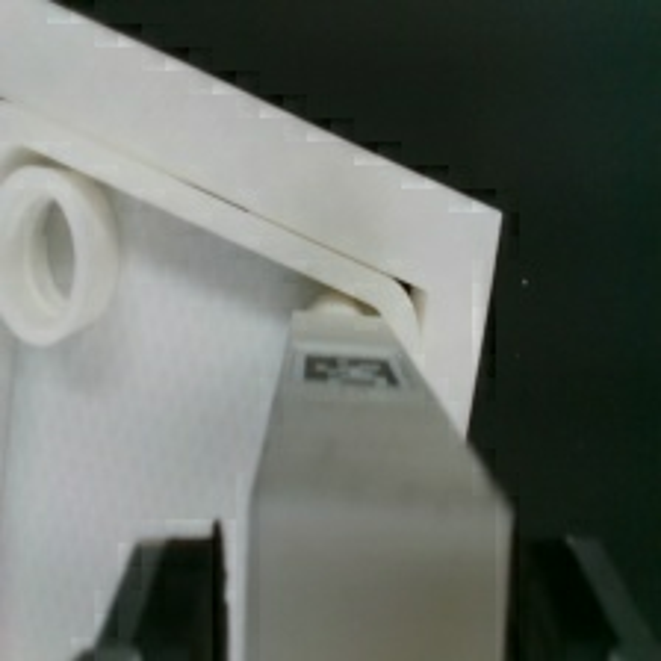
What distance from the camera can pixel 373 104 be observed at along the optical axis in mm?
179

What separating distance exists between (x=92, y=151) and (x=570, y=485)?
19.4 cm

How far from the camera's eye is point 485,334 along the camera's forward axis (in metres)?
0.19

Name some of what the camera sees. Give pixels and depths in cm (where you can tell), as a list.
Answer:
- tabletop [178, 414]: 18.6 cm
- leg [370, 488]

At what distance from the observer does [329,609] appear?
0.07 m

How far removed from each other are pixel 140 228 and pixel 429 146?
0.11 meters

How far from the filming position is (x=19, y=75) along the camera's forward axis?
0.495ft

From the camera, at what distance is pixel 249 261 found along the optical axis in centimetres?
18.1

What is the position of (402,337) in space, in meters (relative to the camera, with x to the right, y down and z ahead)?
(0.023, 0.002, 0.159)

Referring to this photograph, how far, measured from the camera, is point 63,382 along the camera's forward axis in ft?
0.60

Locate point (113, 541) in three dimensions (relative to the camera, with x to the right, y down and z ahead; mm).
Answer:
(-90, 49, 190)

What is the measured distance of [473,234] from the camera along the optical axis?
0.16m

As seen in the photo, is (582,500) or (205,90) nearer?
(205,90)

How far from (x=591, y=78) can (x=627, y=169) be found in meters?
0.03

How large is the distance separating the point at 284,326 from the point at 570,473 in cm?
12.3

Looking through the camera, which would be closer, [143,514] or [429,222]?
[429,222]

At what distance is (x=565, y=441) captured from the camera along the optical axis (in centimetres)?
19.2
